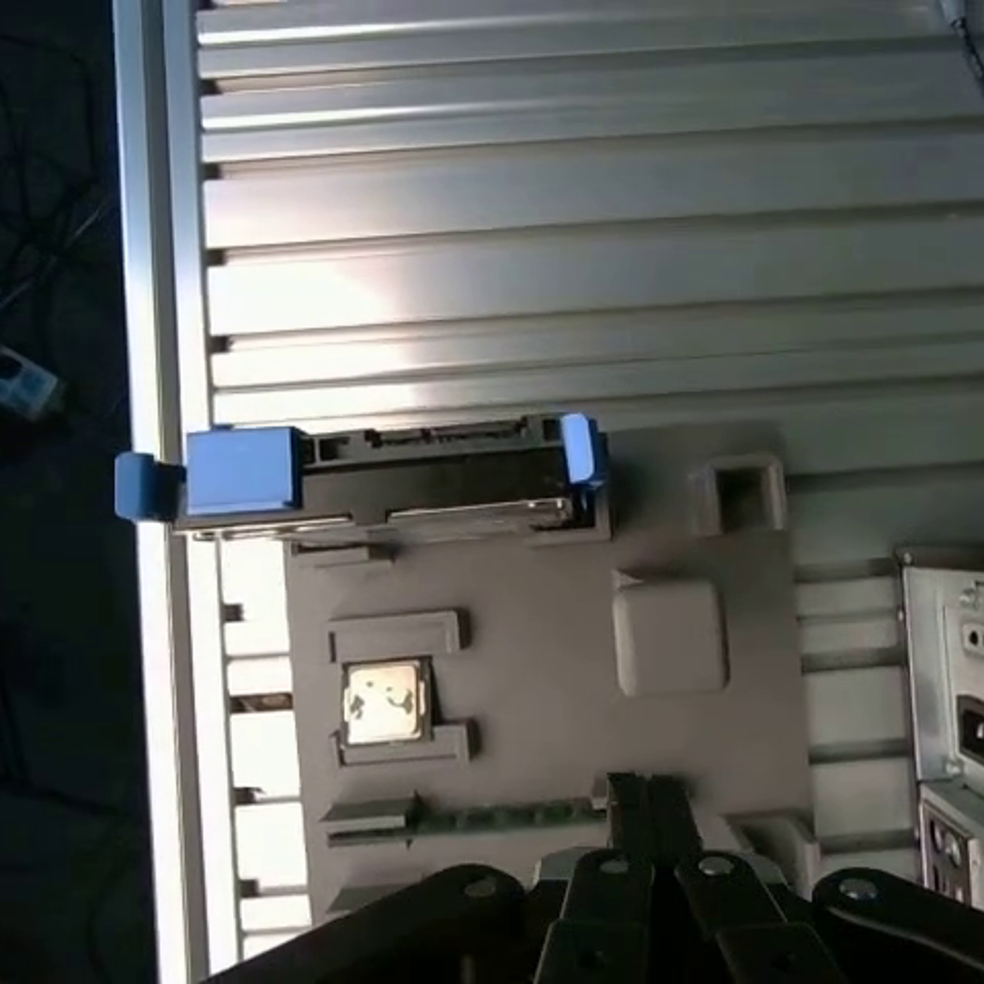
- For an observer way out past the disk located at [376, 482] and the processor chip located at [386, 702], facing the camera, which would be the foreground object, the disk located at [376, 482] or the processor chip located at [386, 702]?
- the processor chip
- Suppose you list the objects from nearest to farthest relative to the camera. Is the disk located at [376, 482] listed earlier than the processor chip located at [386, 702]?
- yes
